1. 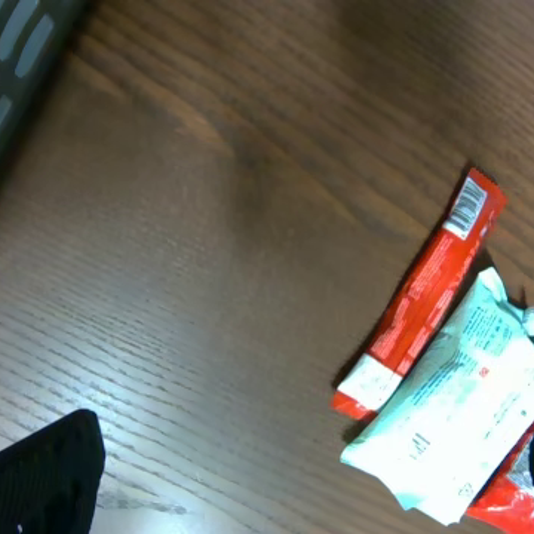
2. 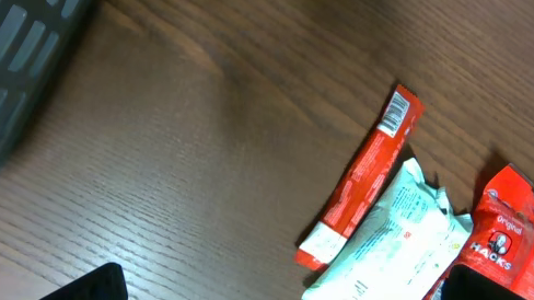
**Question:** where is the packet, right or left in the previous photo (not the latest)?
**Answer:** right

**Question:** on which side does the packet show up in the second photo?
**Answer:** right

